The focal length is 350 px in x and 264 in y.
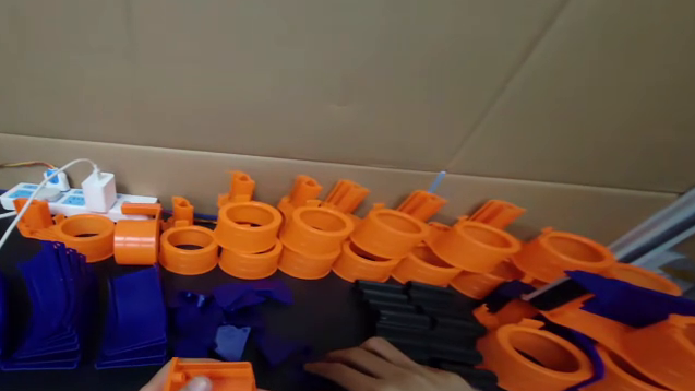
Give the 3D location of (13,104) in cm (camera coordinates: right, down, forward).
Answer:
(-39.8, -16.5, 35.0)

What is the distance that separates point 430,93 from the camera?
19.79 inches

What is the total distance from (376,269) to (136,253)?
303mm

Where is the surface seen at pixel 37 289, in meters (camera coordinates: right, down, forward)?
(-0.278, 0.111, 0.240)

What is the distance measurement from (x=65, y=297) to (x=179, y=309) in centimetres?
12.4

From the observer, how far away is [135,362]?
0.762ft

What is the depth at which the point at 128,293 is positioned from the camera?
0.298 meters

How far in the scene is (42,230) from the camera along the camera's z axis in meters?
0.354

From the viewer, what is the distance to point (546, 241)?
544mm

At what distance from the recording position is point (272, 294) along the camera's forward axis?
376 millimetres

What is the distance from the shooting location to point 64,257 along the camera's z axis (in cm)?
25.3

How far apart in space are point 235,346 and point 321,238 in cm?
19.7

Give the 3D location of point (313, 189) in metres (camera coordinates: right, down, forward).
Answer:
(-0.043, -0.011, 0.497)

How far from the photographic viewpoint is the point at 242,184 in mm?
454

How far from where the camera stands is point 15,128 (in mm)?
364

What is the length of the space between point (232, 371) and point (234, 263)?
0.703 feet
